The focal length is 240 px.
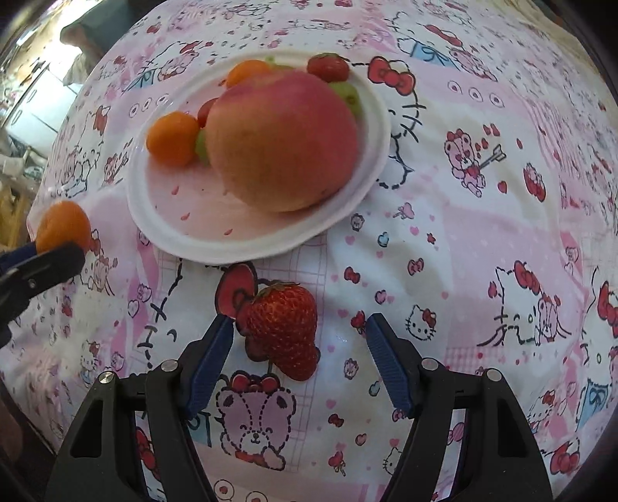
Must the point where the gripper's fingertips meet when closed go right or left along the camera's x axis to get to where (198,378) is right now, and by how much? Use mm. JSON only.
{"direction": "left", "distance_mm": 36}

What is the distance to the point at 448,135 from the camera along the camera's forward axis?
128 mm

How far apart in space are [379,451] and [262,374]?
0.080 meters

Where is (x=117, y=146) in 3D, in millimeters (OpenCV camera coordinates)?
(-199, -121, 183)

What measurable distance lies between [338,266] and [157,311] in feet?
0.400

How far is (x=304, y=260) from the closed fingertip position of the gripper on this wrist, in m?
0.035

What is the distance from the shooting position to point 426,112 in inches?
5.20

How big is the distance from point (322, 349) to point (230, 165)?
102 mm

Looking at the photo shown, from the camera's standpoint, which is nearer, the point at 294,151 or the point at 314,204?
the point at 294,151

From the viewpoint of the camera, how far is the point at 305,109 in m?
0.088

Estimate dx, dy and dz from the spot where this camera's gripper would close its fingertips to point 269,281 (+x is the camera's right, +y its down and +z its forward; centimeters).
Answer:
(-1.8, -2.2, 0.5)

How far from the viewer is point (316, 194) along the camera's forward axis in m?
0.115

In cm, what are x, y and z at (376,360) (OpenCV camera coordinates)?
(3.5, 4.7, 9.7)

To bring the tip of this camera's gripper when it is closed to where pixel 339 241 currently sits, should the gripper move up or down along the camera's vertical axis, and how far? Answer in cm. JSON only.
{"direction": "up", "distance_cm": 4.5}

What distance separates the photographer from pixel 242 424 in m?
0.109

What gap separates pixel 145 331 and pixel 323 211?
139 millimetres

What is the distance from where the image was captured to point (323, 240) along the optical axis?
0.430 ft

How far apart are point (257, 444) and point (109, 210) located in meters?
0.207

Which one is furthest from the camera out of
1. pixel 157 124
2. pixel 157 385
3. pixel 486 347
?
pixel 157 124

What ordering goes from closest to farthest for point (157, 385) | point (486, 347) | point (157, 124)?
point (157, 385) → point (486, 347) → point (157, 124)

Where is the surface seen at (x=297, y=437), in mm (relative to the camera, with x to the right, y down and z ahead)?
(-1, 99, 103)

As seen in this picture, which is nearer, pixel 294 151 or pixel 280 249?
pixel 294 151

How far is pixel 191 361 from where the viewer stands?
0.249 feet

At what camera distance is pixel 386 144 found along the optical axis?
123 millimetres

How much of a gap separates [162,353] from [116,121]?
25.7 cm

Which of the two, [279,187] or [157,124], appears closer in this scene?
[279,187]

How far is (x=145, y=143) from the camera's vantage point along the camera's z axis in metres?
0.155
